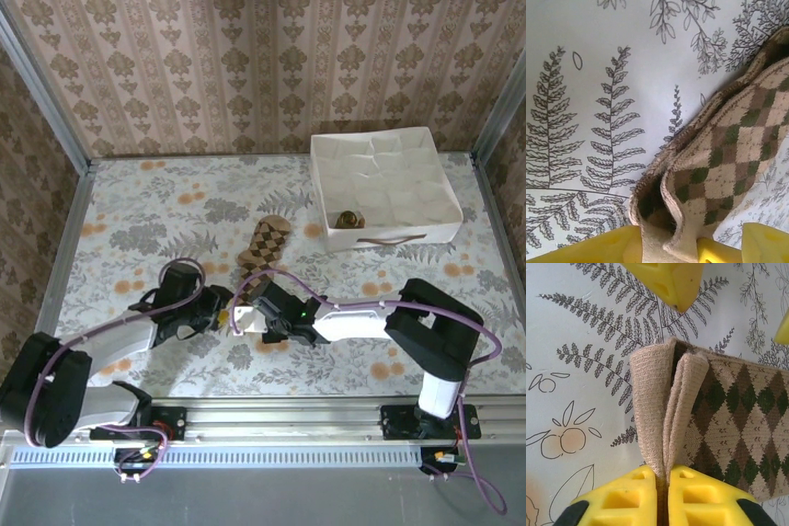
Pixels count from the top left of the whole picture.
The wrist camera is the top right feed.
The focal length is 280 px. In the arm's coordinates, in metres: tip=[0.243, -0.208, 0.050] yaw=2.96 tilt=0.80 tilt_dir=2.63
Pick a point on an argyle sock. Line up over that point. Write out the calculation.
Argyle sock: pixel (742, 150)
Going straight down, the gripper lands at: (628, 180)
Gap right in the image ≈ 0.063 m
Gap up in the image ≈ -0.017 m (as if seen from straight overhead; perspective puts the point's pixel above the landing spot)
Image right, in the arm's axes = (cos(yaw), sin(yaw)) = (cos(2.96), sin(2.96)) = (-0.984, 0.181)
Image up, in the arm's axes = (-sin(yaw), cos(yaw)) = (-0.181, -0.984)
Move = gap right × image right + gap up × image up = 0.063 × (-0.984, 0.181) + (-0.017) × (-0.181, -0.984) = (-0.059, 0.028) m
Goal = tip + move = (0.243, -0.208) + (-0.059, 0.028) = (0.184, -0.180) m
Length of the move = √((-0.059)² + 0.028²) = 0.065 m
Lined up before the move (within 0.02 m)? 0.065 ≥ 0.02, so no
